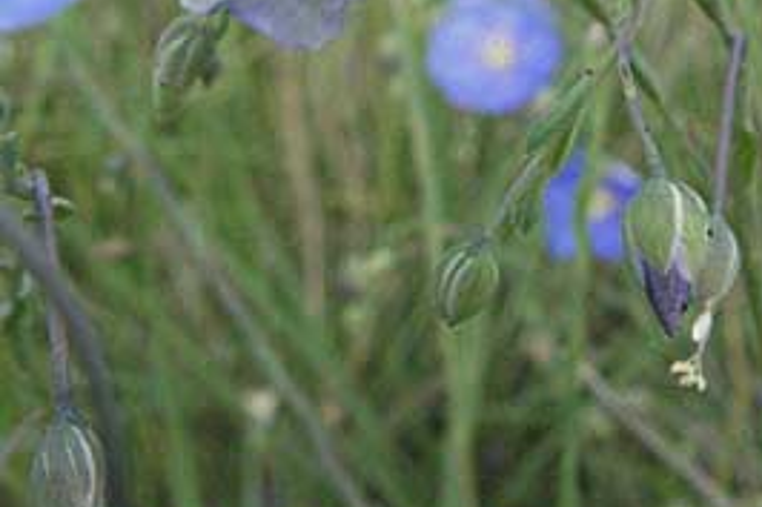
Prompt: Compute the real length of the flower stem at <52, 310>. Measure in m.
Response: approx. 0.015 m

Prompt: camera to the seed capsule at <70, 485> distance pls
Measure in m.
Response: approx. 0.171 m

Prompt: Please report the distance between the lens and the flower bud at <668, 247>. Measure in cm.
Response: approx. 18.0 cm

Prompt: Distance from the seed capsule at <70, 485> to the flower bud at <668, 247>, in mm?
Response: approx. 41 mm

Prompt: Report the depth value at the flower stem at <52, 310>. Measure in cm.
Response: approx. 17.4 cm

